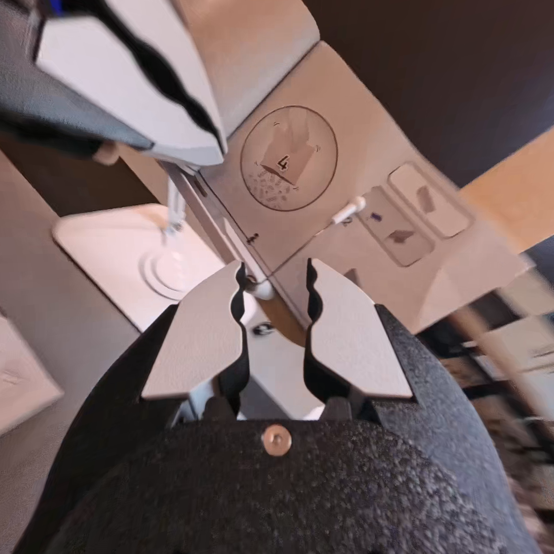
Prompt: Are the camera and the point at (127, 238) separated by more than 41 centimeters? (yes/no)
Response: no

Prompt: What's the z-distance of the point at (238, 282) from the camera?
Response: about 11.0 centimeters

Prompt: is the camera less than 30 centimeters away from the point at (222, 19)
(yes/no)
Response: yes

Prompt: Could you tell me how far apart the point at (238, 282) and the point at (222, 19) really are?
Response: about 15.7 centimeters

